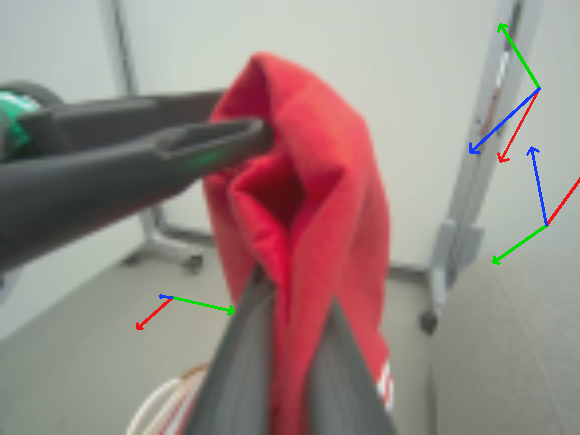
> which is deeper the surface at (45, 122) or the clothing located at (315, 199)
surface at (45, 122)
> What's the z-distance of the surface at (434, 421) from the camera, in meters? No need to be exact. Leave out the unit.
0.56
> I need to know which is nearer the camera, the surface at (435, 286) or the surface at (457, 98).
surface at (457, 98)
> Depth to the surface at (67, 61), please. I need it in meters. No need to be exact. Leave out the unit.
0.68
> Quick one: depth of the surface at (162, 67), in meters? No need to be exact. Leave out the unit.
0.87
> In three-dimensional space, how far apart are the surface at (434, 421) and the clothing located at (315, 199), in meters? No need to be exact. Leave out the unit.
0.68
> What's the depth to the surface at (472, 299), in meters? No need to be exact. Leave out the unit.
0.46
